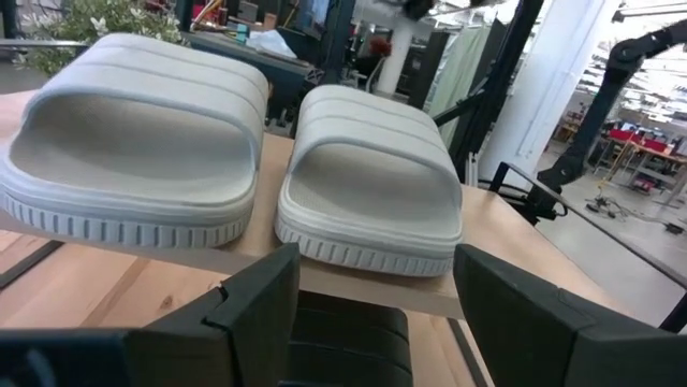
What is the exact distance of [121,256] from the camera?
0.32 metres

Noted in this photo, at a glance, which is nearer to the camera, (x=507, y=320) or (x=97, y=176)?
(x=507, y=320)

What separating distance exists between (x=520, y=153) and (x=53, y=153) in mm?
3875

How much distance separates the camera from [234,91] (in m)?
0.19

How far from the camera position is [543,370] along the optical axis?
2.56 inches

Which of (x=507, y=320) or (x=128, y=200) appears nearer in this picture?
(x=507, y=320)

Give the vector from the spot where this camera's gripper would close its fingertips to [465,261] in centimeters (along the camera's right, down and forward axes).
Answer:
(2.3, -0.1, -1.3)

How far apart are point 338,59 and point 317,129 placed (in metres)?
0.55

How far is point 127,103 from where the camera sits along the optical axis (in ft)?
0.51

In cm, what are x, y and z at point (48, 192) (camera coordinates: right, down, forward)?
(-9.3, -0.1, 10.7)

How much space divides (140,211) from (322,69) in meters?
0.63

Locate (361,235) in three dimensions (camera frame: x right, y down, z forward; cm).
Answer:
(0.6, 1.6, 14.5)

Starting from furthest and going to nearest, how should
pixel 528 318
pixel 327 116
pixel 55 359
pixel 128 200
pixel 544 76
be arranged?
pixel 544 76 > pixel 327 116 > pixel 128 200 > pixel 528 318 > pixel 55 359

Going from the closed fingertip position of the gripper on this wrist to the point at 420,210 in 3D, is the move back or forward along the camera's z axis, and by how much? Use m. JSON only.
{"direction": "forward", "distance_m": 0.065}

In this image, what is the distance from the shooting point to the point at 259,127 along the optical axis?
0.589 ft

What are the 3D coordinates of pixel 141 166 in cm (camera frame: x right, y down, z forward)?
(-9.1, -1.4, 15.2)

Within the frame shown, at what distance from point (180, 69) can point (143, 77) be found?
2.4cm

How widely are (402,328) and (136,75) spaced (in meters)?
0.24

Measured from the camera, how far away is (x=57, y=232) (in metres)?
0.11

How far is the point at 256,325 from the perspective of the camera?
69 mm

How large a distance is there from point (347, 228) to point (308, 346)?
0.12 meters

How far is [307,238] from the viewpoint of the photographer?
14.5 cm

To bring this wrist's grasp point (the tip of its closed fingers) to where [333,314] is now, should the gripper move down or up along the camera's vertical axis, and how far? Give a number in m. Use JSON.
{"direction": "down", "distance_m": 0.067}

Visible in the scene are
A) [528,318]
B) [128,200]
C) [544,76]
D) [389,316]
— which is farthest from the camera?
[544,76]

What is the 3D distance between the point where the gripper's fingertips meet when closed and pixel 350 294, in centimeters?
5.5

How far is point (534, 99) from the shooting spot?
3.35 meters

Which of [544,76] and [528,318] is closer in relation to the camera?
[528,318]
